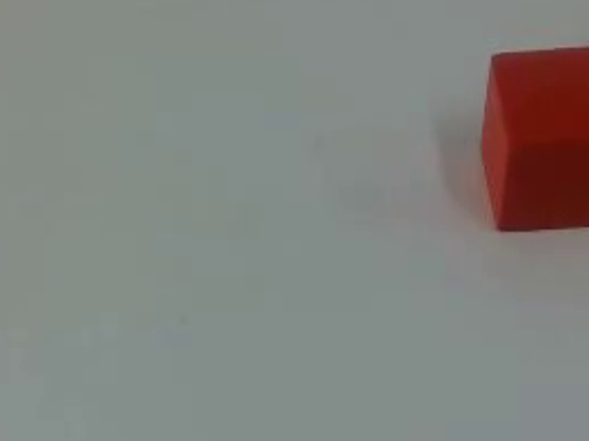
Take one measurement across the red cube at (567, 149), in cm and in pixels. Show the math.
Physical span: about 6.5 cm
Edge pixels: (562, 50), (571, 225)
Apparent span = sqrt((571 - 562)^2 + (225 - 50)^2) = 175 px
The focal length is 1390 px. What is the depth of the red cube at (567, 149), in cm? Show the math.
Depth = focal length * physical span / apparent span = 1390 * 6.5 / 175 = 51.6 cm
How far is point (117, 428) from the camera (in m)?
0.490
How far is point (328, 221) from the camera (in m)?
0.546
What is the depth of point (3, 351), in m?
0.519
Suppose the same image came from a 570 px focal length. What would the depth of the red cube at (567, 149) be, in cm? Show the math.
Depth = focal length * physical span / apparent span = 570 * 6.5 / 175 = 21.2 cm
